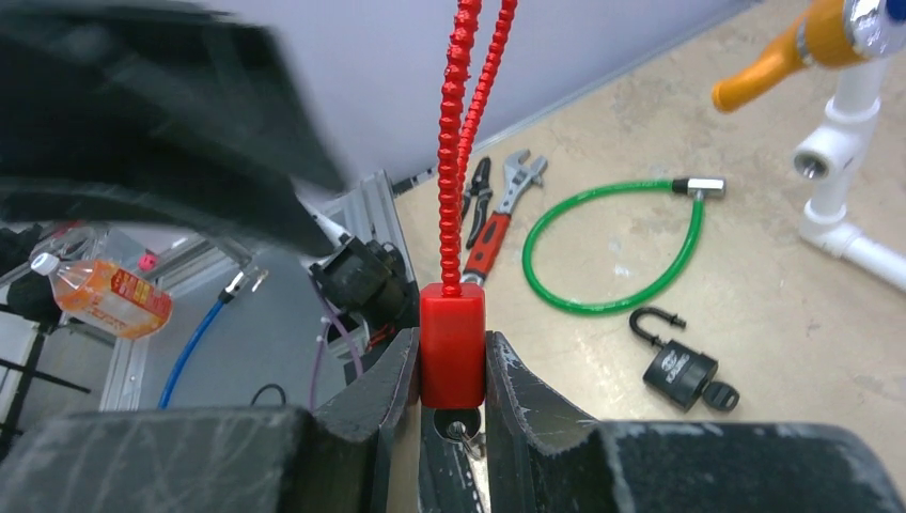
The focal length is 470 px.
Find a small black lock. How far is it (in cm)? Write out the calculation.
Position in the image: (681, 371)
Endpoints: (652, 385), (694, 351)
Apparent size = √((694 − 652)² + (385 − 351)²) = 54 px
True size ≈ 5.3 cm
Distance = focal length × true size ÷ apparent size = 470 × 5.3 ÷ 54 = 46.1 cm
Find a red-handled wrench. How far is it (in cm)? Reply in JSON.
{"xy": [520, 175], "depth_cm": 69.1}
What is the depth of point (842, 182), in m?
0.402
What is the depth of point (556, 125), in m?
0.740
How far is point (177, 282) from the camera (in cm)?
88.9
